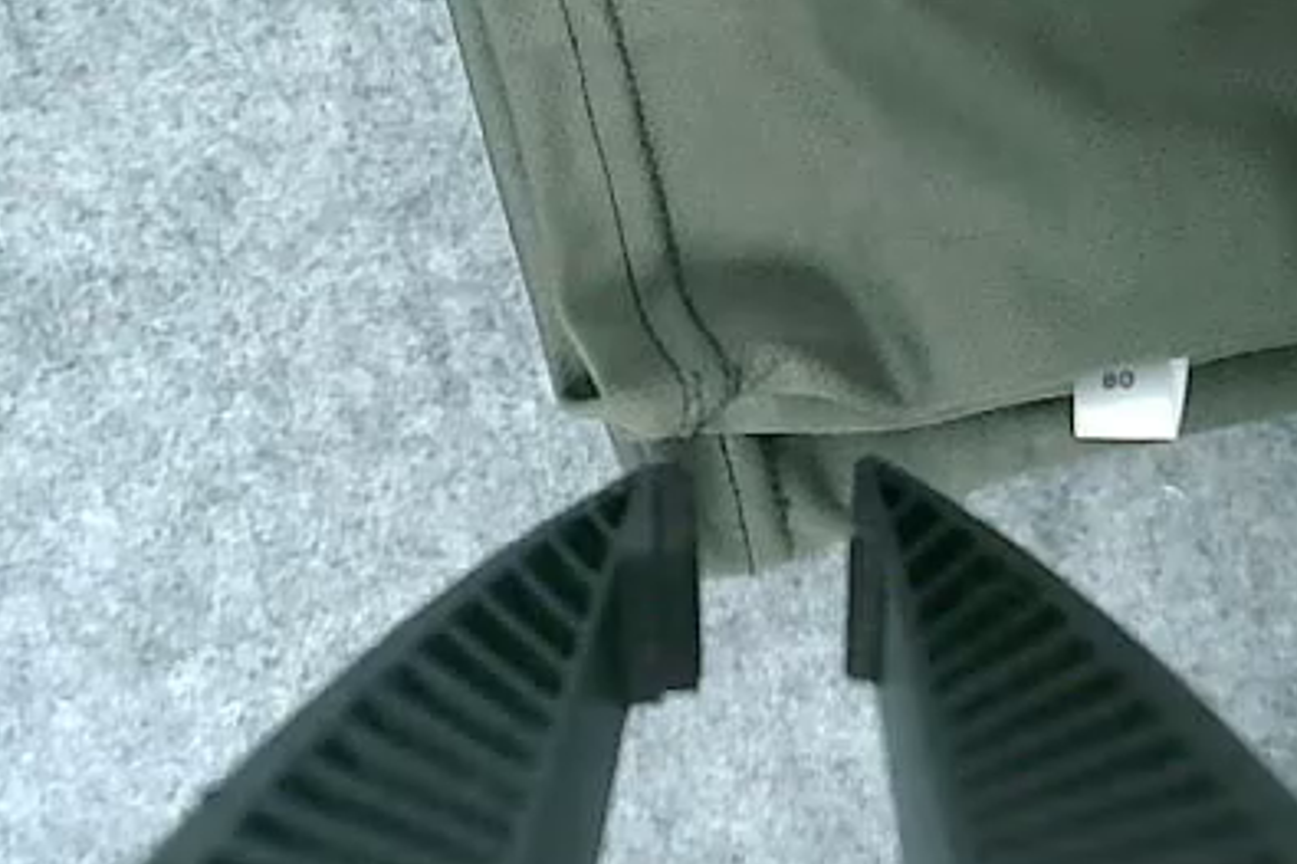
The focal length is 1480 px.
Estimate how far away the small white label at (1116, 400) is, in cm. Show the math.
Real size: about 1.7 cm
Edge pixels: (1072, 400), (1183, 400)
Apparent size = 1183 - 1072 = 111 px
Depth = focal length * real size / apparent size = 1480 * 1.7 / 111 = 22.7 cm
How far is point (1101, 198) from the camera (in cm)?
22.2
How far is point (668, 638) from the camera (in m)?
0.12
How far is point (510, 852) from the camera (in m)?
0.09
